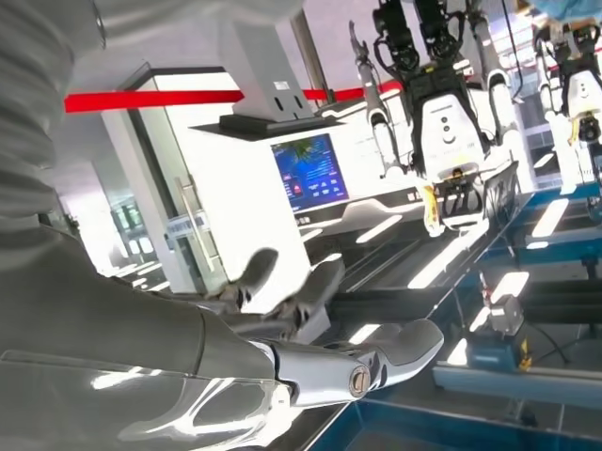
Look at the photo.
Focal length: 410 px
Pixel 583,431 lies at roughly 1.8 m from the camera.
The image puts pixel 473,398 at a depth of 2.2 m.
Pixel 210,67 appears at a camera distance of 3.7 m.
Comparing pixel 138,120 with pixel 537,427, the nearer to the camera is pixel 537,427.
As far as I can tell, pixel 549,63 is 3.4 m from the camera.
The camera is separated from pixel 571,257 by 3.5 m.
